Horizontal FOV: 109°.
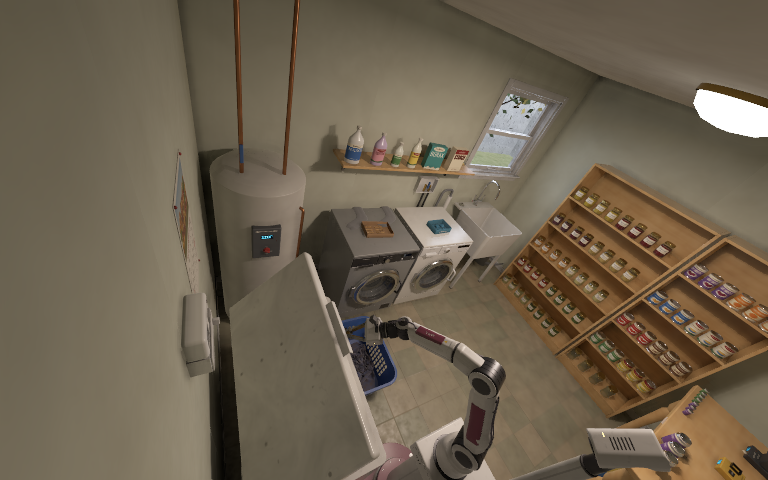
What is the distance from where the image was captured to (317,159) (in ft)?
6.767

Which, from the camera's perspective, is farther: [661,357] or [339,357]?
[661,357]

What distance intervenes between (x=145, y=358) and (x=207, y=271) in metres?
1.457

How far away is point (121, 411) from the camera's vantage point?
0.285m

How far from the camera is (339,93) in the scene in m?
1.806

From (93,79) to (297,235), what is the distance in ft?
5.446

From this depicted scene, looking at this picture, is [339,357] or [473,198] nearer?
[339,357]

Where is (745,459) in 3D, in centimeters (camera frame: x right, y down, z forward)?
(215.3, 130.7, 163.9)

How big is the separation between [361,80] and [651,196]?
243.3 centimetres

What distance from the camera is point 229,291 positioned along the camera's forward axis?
199.9 cm

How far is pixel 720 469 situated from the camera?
1.511 m

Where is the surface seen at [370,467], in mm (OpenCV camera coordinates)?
(-57, 962, 1163)

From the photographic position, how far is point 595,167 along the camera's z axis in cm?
254.6

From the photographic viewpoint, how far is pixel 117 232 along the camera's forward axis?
1.036 feet

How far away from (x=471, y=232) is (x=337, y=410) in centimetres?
236.1

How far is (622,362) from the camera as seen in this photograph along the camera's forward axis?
8.137 ft

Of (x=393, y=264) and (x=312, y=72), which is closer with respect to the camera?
(x=312, y=72)

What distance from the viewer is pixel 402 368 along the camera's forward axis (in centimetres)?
236.9

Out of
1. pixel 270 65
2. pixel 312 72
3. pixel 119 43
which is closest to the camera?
pixel 119 43

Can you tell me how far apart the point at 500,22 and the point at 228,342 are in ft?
9.218

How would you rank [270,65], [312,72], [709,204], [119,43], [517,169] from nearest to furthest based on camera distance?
[119,43] < [270,65] < [312,72] < [709,204] < [517,169]

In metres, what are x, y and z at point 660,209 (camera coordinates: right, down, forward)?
(2.391, -0.264, 2.380)

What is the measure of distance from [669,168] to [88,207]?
3446 mm
